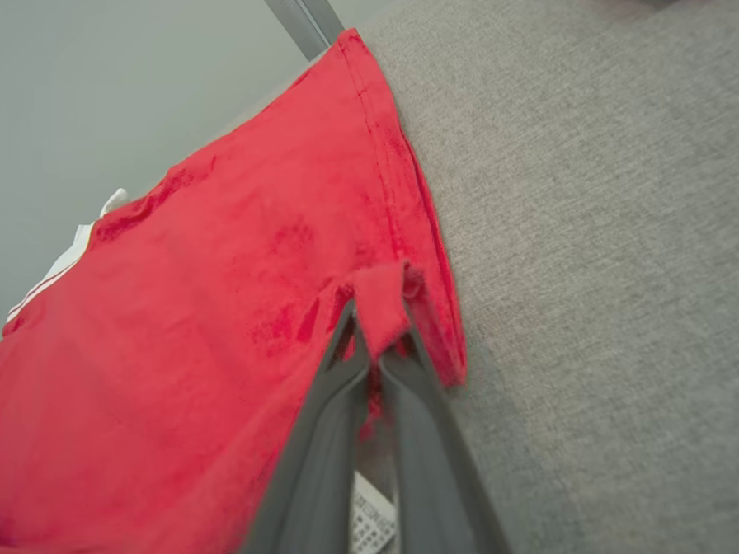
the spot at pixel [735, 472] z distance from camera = 87 millimetres
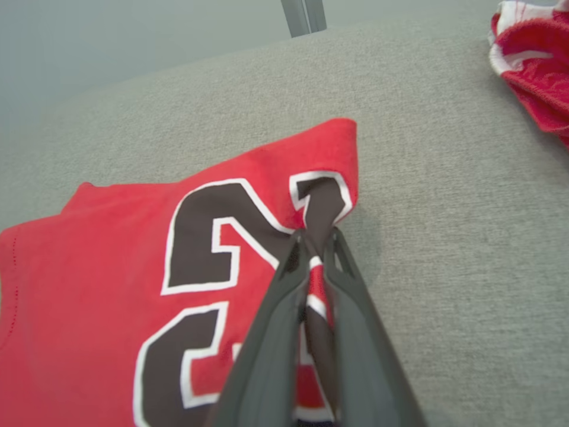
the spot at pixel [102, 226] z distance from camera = 168 millimetres
